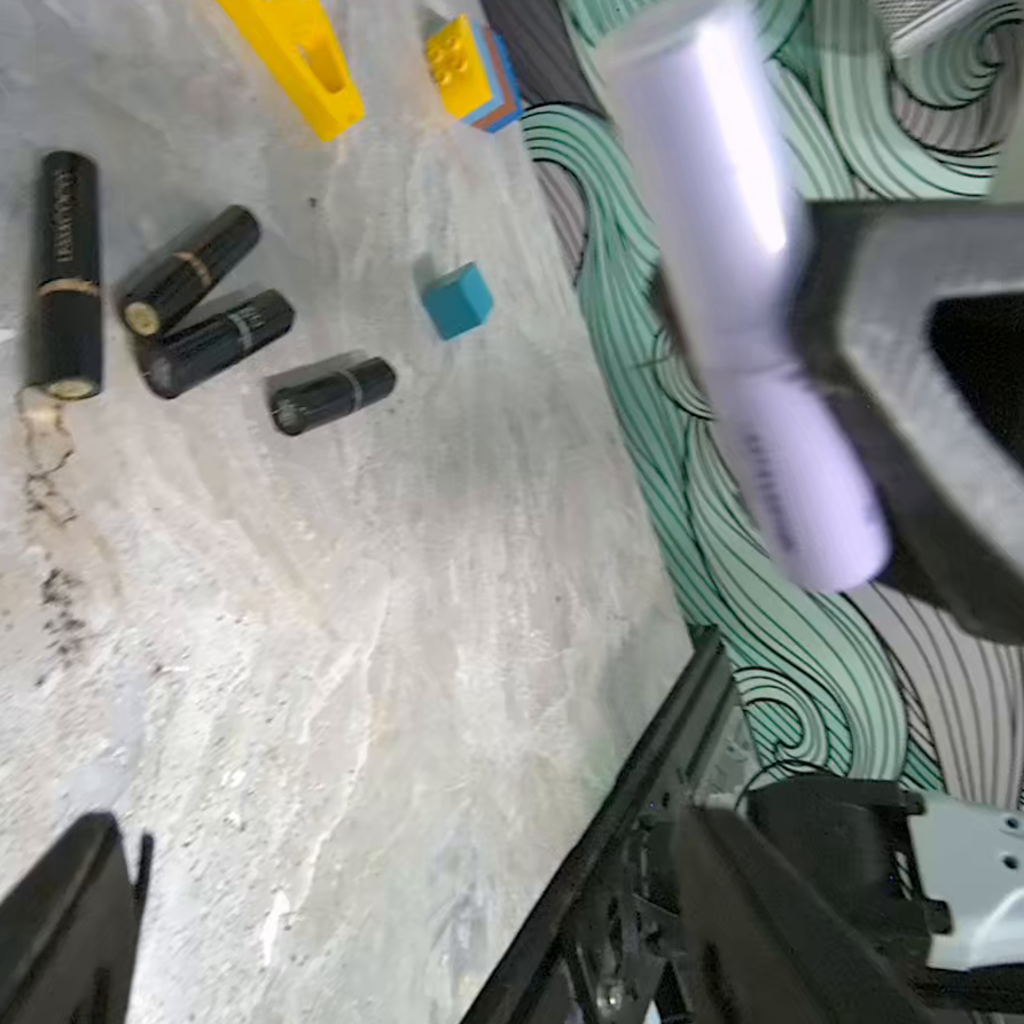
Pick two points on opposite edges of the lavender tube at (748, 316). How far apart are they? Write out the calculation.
True size ~ 8.0 cm
Edges: (665, 0), (821, 590)
Size in pixels = sqrt((821 - 665)**2 + (590 - 0)**2) = 610 px
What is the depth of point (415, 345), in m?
0.451
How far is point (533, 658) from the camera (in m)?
0.452
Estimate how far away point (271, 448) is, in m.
0.330
